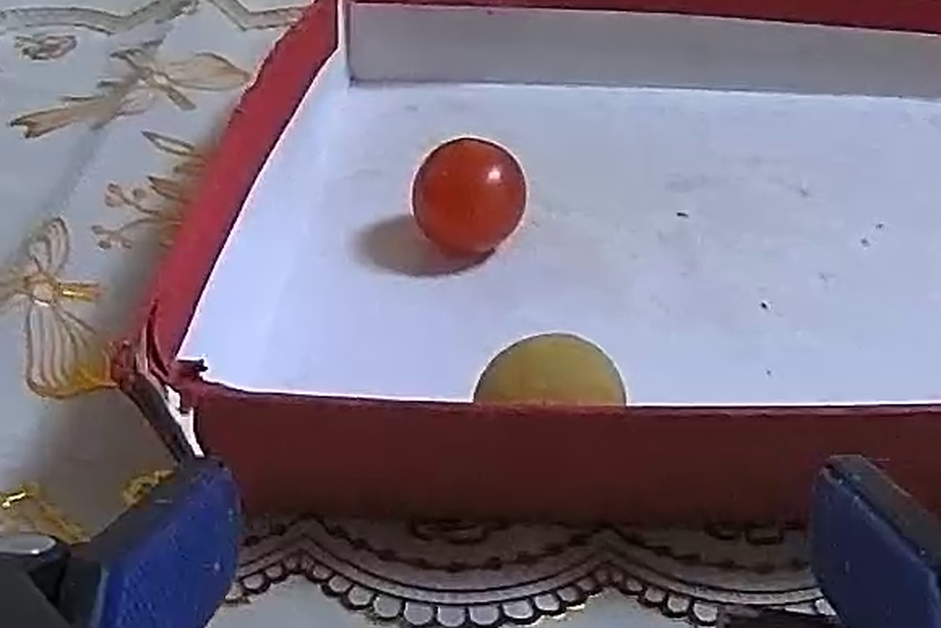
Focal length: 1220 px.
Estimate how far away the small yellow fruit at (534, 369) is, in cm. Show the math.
Physical span: about 2.4 cm
Endpoints: (484, 369), (618, 369)
Apparent span = 618 - 484 = 134 px
Depth = focal length * physical span / apparent span = 1220 * 2.4 / 134 = 21.9 cm
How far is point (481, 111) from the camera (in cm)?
34.8
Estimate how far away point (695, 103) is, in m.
0.357
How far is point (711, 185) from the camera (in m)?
0.316
